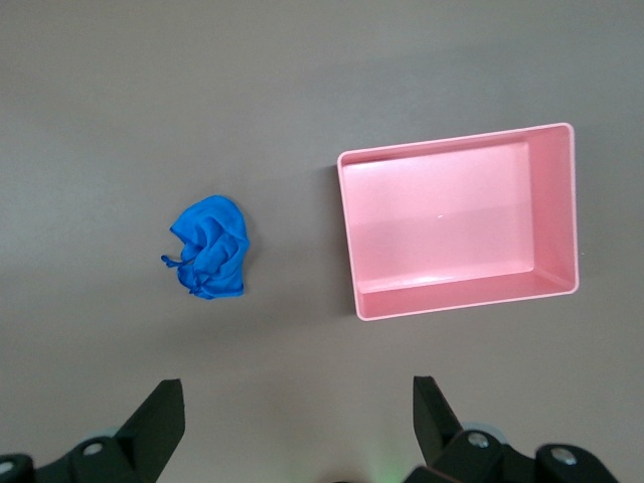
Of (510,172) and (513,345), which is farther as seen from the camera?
(513,345)

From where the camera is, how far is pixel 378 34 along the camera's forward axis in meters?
0.591

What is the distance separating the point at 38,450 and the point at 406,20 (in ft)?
3.180

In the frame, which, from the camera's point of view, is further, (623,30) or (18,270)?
(18,270)

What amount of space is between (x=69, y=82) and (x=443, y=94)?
0.584 metres

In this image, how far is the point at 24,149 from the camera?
0.619 m

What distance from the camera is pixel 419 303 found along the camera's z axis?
59.8 centimetres

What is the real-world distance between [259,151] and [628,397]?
0.773 m

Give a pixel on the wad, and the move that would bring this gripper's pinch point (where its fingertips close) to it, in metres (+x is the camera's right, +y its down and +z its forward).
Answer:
(210,248), offset (-0.169, -0.052, 0.451)

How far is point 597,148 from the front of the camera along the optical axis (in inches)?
24.31

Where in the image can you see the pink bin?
(351,242)

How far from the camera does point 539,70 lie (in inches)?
23.59

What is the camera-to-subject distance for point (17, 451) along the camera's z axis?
702 millimetres

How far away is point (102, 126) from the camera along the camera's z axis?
0.614m

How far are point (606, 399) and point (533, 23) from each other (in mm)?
649

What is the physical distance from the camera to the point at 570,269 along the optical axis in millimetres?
572

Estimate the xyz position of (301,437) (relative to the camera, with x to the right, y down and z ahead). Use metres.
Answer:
(-0.042, 0.351, 0.699)

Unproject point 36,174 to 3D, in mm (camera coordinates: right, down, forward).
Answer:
(-467, -111, 626)

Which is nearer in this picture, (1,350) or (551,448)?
(551,448)
